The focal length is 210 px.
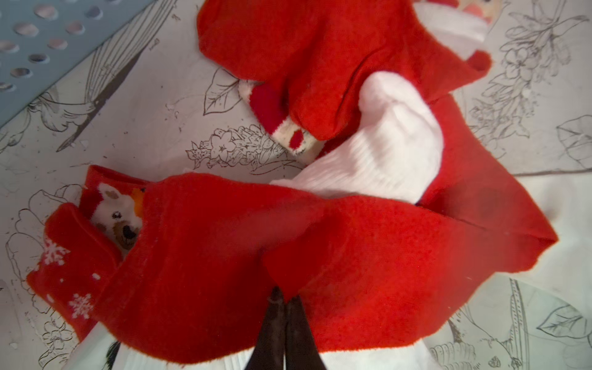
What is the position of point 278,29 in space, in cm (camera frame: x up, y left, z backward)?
(7.4, 0.4, -10.7)

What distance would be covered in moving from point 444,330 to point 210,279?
175 mm

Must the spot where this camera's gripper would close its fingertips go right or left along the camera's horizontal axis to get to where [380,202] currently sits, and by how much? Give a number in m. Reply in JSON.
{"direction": "right", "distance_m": 0.049}

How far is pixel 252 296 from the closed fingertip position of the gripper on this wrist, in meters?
0.015

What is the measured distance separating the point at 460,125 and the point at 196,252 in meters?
0.174

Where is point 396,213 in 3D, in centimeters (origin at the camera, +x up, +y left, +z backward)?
(-1.6, -5.8, -10.9)

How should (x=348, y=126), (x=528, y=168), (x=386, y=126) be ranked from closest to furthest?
1. (x=386, y=126)
2. (x=348, y=126)
3. (x=528, y=168)

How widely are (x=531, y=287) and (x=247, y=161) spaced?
22.1 centimetres

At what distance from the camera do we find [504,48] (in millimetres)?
137

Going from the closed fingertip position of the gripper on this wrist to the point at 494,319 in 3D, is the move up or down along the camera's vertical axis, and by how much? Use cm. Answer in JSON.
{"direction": "down", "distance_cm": 4.5}

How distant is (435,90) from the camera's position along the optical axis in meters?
0.109

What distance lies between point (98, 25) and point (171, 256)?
14.7cm

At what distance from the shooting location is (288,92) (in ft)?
0.431

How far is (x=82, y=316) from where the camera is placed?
13.6cm

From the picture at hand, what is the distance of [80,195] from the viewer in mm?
160

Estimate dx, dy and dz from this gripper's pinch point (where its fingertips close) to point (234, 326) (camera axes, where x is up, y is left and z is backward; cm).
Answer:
(-1.3, 2.4, -0.1)

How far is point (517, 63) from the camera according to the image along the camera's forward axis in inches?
5.41

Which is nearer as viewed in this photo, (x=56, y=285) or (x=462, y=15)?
(x=462, y=15)

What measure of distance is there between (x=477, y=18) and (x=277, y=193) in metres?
0.134

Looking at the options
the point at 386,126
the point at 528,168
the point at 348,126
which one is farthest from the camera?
the point at 528,168

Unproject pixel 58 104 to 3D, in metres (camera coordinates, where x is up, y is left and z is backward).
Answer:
(0.054, 0.170, -0.154)

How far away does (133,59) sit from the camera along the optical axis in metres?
0.149

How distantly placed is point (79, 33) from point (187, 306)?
169 millimetres

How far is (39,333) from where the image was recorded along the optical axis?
0.564 ft

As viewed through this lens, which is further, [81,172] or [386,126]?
[81,172]

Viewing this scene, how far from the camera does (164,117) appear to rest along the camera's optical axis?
0.497 feet
